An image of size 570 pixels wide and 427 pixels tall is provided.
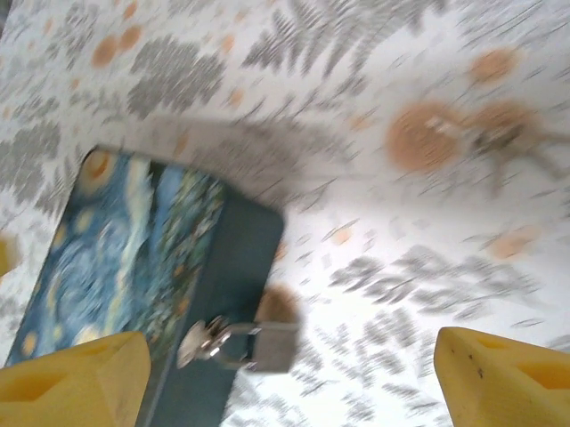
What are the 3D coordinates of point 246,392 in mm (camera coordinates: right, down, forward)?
(-27, 118, 227)

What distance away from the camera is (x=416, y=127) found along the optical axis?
0.707 feet

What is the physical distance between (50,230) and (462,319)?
390 mm

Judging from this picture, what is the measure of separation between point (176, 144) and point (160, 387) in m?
0.20

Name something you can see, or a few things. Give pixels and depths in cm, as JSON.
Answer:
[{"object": "key", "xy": [500, 140], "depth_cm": 19.3}, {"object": "small grey padlock", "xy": [283, 343], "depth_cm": 21.1}]

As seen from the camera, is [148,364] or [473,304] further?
[473,304]

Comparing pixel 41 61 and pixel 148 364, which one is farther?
pixel 41 61

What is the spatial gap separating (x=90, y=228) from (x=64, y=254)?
2.7 cm

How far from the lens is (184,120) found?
0.31 meters

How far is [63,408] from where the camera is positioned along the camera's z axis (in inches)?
2.37

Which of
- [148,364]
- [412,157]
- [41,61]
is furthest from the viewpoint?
[41,61]

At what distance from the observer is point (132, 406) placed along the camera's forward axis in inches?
3.34

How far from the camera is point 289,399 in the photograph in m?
0.21

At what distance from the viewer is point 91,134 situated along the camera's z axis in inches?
14.49

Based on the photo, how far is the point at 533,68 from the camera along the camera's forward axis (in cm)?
19.3

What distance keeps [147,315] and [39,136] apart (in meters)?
0.36

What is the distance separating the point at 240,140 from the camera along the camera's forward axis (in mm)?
275

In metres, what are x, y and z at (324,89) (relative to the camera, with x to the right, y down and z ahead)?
(0.027, -0.090, 0.251)
